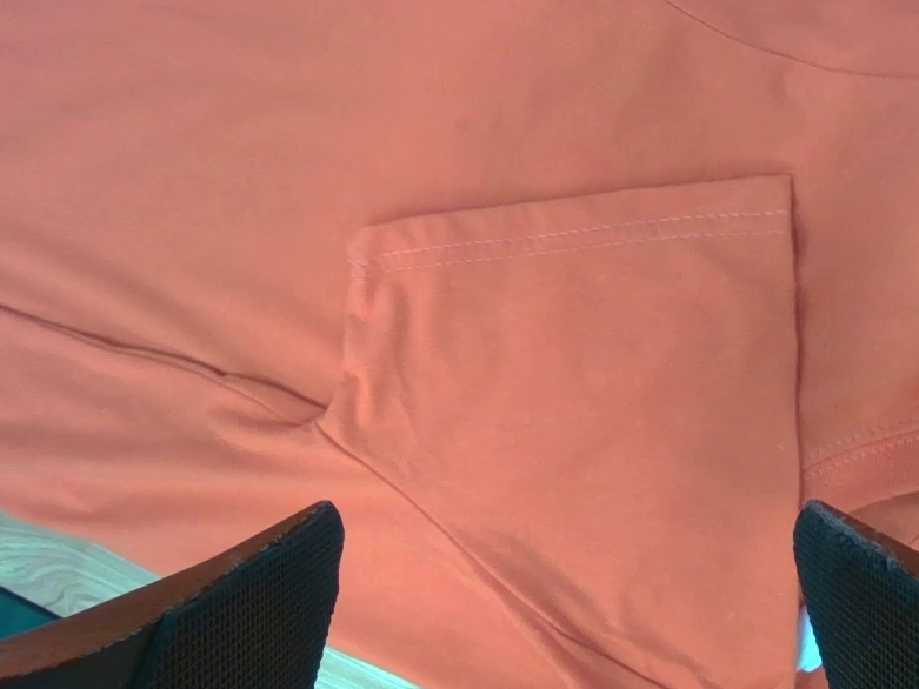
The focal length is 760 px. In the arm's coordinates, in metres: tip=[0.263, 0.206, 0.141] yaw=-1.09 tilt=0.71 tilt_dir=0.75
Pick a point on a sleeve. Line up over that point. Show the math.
Sleeve: at (574, 353)
Spot straight below the gripper: (657, 399)
Offset right in the picture ≈ -0.030 m
Offset up in the picture ≈ 0.017 m
Picture right, in the arm's axes = (cos(yaw), sin(yaw)) = (cos(-1.09), sin(-1.09)) = (0.462, -0.887)
Picture up, in the arm's axes = (-sin(yaw), cos(yaw)) = (0.887, 0.462)
Move = offset right × picture right + offset up × picture up = -0.030 × (0.462, -0.887) + 0.017 × (0.887, 0.462) = (0.001, 0.034) m
New position = tip + move = (0.263, 0.206) + (0.001, 0.034) = (0.264, 0.240) m
Length of the move = √(0.001² + 0.034²) = 0.034 m
Lined up already (within 0.02 m)? 0.034 ≥ 0.02, so no
